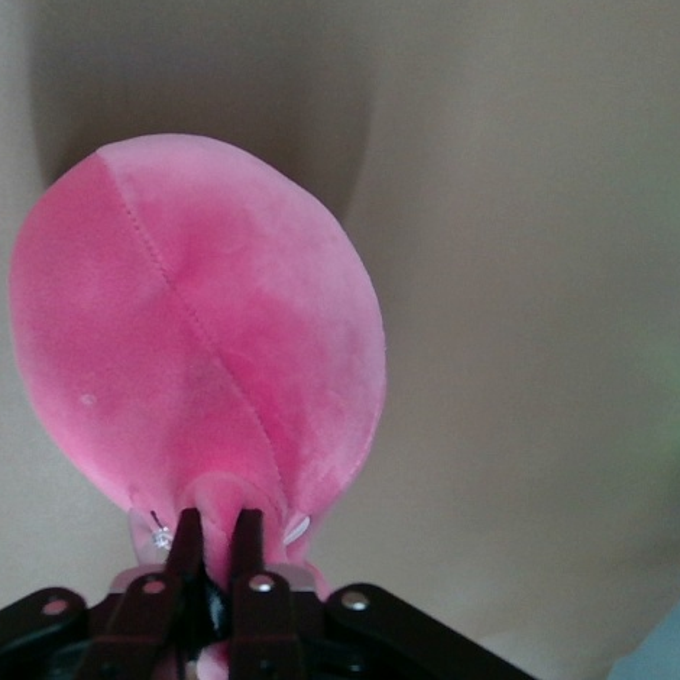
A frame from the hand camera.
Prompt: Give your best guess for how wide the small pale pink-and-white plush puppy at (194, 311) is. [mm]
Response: About 136 mm.

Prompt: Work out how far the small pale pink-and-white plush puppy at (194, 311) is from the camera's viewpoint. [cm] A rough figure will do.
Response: About 17 cm.

